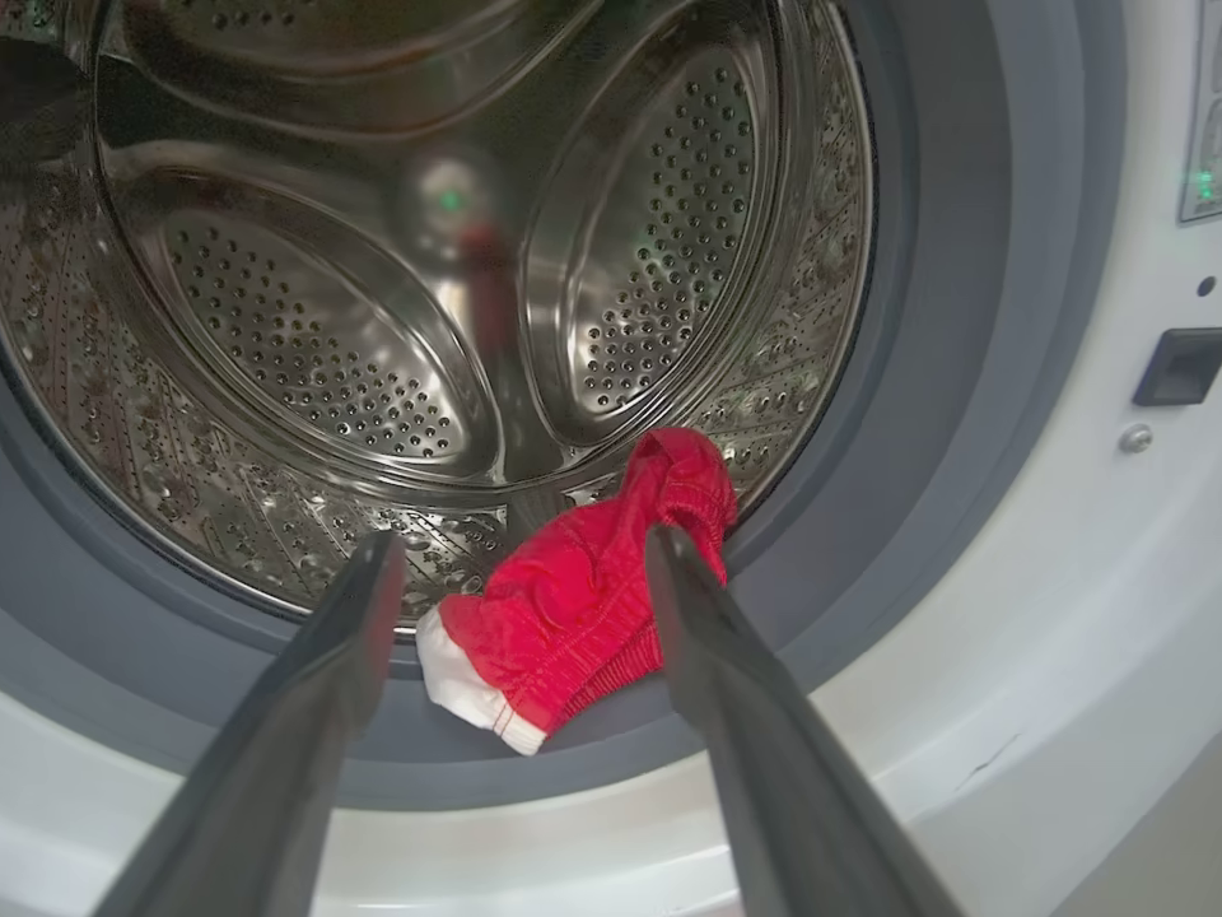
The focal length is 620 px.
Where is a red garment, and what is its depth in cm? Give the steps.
Location: (573, 611)
Opposite edges: (452, 714), (731, 488)
Apparent size = sqrt((731 - 452)^2 + (714 - 488)^2) = 359 px
Physical size ≈ 15.0 cm
Depth = focal length * physical size / apparent size = 620 * 15.0 / 359 = 25.9 cm
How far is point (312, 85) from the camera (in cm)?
40.1
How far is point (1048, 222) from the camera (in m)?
0.149
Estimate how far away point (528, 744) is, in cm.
23.2
